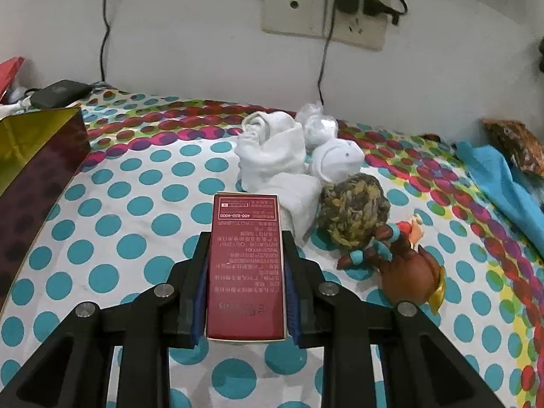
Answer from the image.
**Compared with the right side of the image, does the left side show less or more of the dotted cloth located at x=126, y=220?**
more

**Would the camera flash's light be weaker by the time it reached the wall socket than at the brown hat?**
yes

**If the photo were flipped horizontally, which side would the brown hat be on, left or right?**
left

